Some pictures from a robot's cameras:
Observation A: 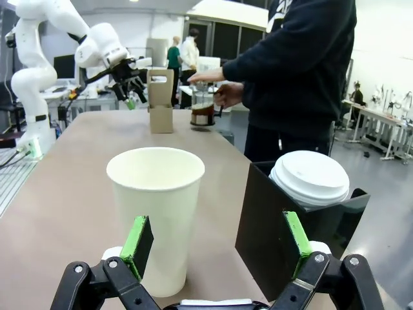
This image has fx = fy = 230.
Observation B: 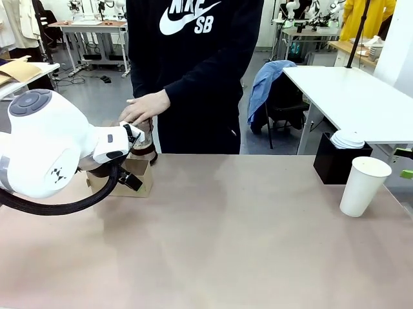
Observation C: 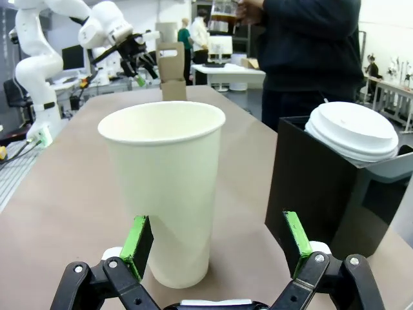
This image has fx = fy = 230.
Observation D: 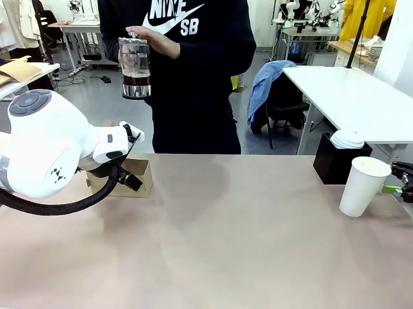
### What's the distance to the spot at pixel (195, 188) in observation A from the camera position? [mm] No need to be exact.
around 198 mm

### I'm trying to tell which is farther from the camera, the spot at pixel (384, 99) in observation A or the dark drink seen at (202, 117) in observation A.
the spot at pixel (384, 99) in observation A

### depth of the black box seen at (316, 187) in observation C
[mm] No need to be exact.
around 185 mm

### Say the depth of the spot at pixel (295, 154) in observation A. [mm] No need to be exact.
around 262 mm

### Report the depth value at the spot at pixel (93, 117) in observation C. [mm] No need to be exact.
around 729 mm

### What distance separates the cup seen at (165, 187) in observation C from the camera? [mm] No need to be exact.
around 139 mm

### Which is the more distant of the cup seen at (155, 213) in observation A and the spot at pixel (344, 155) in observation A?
the spot at pixel (344, 155) in observation A

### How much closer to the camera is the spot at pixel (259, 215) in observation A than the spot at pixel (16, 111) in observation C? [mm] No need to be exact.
2793 mm

